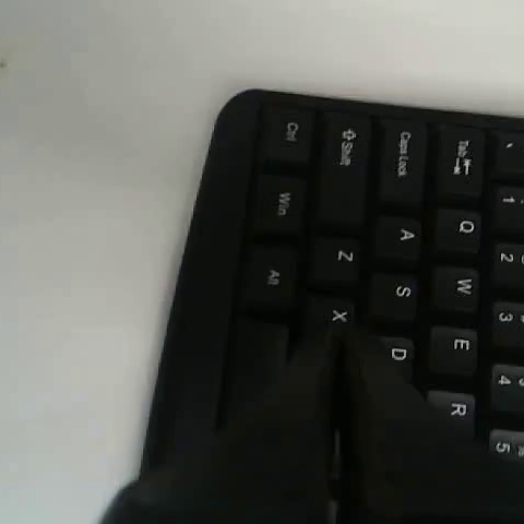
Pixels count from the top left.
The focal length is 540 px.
Give me the depth of the keyboard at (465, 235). Measure in metres. Just the number.
=> 0.169
How far to the side of the end effector does the keyboard lie? Measure in metres. Just the number. Use signs: + is right.
=> 0.041
